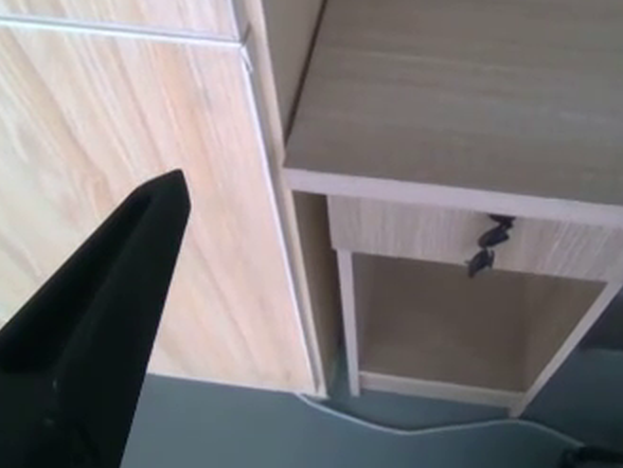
The surface at (74, 345) has a depth from the camera of 91 mm.
Comparing the surface at (167, 72) with the surface at (500, 351), the object at greater depth is the surface at (500, 351).
Seen from the camera, the surface at (324, 80) lies at a depth of 518 mm.
Straight-line distance, the surface at (205, 126) to the surface at (324, 80): 114 mm.
The estimated distance from the surface at (355, 158) to the surface at (23, 8) is 239 mm.
The z-distance from the camera to the surface at (205, 126) is 464 mm.
The surface at (355, 158) is at a depth of 475 mm.
